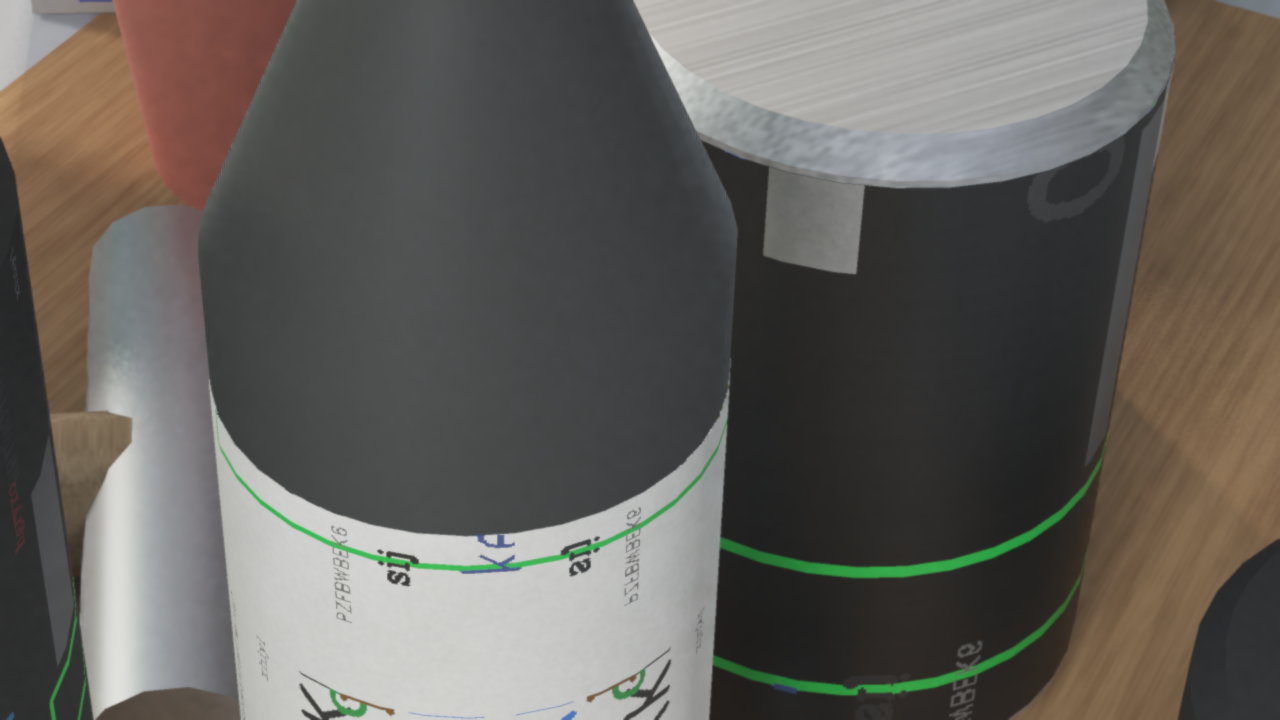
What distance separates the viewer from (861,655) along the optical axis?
0.375 m

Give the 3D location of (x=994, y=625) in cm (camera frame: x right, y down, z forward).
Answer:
(4.9, 3.7, 37.9)

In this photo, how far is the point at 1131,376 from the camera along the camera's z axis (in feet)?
1.525

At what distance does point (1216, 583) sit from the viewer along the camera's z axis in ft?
1.397

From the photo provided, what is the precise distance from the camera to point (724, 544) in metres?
0.368

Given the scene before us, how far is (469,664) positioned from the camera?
0.942ft

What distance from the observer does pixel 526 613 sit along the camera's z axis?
284mm

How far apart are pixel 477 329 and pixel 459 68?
0.025 m

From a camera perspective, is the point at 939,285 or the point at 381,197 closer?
the point at 381,197

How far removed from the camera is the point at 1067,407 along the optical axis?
0.360 m

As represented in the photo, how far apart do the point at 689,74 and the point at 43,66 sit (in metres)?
0.231

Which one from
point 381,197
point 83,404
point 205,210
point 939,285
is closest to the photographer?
point 381,197

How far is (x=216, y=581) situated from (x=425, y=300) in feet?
0.441

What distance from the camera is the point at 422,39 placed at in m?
0.255

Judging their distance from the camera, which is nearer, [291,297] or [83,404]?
[291,297]

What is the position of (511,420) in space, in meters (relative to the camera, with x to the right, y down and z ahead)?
(-0.012, 0.006, 0.267)

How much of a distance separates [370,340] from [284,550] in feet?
0.109

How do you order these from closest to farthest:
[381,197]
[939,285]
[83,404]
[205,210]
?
[381,197] → [205,210] → [939,285] → [83,404]

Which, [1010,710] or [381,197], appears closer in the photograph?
[381,197]

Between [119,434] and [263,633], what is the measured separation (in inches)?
4.55

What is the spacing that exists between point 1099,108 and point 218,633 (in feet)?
0.459

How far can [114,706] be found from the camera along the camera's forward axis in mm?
367

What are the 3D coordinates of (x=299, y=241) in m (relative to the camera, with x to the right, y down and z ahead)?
(-0.033, -0.011, 0.265)
